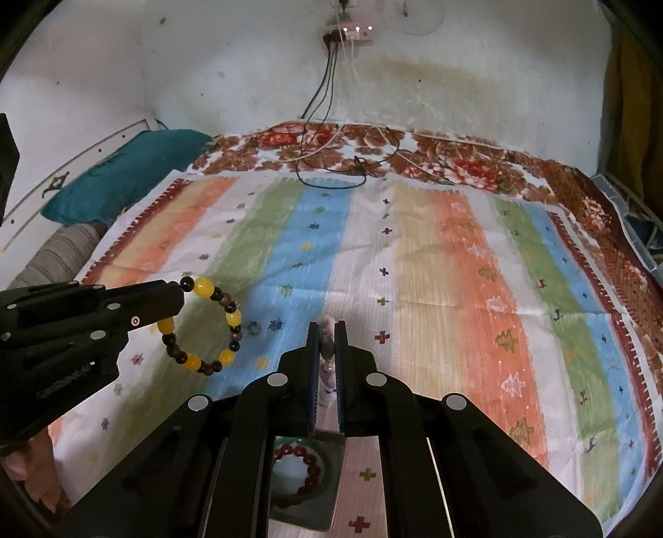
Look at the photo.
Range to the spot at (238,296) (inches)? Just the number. 14.7
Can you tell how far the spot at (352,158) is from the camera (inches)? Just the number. 29.0
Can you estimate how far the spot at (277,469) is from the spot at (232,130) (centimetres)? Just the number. 113.2
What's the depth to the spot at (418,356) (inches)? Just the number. 11.4
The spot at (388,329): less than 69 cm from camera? yes
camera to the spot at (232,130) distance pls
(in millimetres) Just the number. 911
